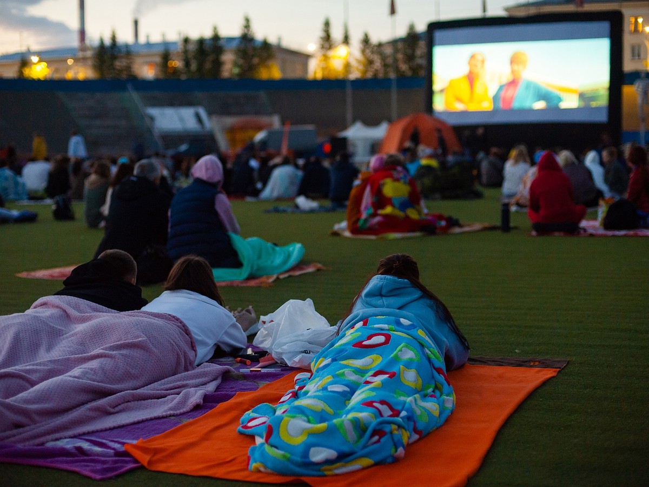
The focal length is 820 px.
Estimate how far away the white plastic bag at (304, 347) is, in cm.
427.7
